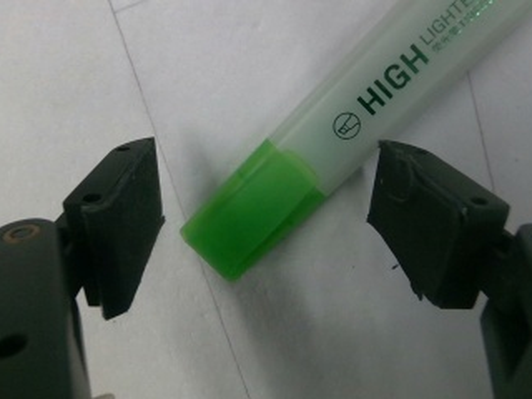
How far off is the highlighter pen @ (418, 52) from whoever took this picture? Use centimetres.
Maybe 8.8 cm.
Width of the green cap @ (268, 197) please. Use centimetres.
About 2.3 cm across.
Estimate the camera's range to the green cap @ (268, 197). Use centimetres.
Depth: 10.2 cm.
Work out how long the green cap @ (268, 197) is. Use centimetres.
I make the green cap @ (268, 197) about 4.1 cm.
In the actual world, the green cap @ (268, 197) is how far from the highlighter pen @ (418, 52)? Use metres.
My estimate is 0.052 m.
